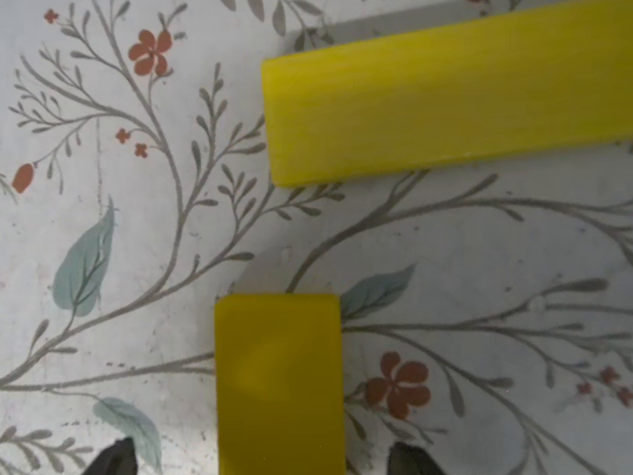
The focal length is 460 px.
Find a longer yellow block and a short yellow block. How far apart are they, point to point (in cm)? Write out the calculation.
Longer yellow block: at (475, 88), depth ≈ 10.1 cm
Short yellow block: at (282, 431), depth ≈ 10.5 cm
Gap in the image plane ≈ 8.4 cm
Depth gap = 10.5 − 10.1 = 0.4 cm
Total distance = √(gap in the image plane² + depth gap²) = √(8.4² + 0.4²) = 8.4 cm
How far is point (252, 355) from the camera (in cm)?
10.6
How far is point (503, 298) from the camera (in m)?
0.113
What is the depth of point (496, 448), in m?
0.113
